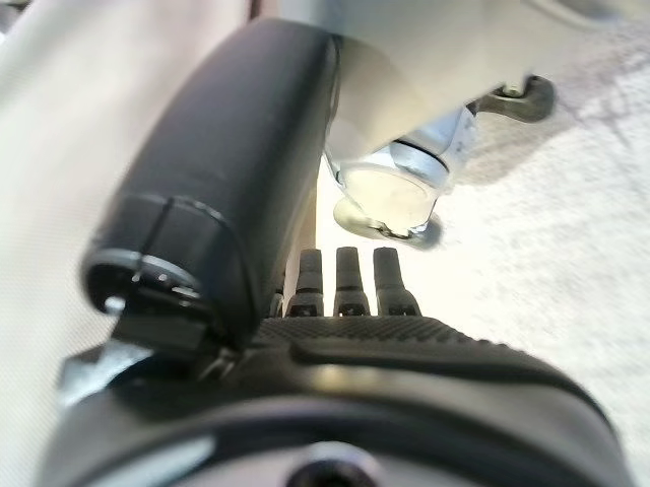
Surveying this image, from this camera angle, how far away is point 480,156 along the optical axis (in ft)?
1.81

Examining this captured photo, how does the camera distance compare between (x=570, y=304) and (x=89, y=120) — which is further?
(x=570, y=304)

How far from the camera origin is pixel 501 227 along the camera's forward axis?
51.5 cm

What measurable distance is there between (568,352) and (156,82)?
669mm

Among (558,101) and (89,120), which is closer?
(89,120)

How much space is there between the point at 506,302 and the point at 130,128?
584 mm

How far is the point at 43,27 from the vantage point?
1.076ft

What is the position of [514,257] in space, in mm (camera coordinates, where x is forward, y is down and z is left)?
(499, 24, -348)

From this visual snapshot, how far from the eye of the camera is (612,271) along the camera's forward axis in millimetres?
442

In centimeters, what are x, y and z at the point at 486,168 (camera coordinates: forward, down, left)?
(54.3, -13.0, -33.0)

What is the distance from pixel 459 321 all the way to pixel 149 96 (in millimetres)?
560

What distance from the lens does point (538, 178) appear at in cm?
50.2

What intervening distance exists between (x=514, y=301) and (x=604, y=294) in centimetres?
11.4

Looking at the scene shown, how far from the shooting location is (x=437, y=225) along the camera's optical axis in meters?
0.56

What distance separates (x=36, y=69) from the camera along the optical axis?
1.071 ft

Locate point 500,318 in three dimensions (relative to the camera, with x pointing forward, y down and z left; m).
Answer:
(0.495, 0.122, -0.322)

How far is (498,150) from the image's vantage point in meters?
0.54

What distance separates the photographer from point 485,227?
0.53 m

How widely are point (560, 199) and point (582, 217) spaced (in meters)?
0.04

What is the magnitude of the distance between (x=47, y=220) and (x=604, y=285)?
708mm

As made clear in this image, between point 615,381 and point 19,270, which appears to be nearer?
point 19,270
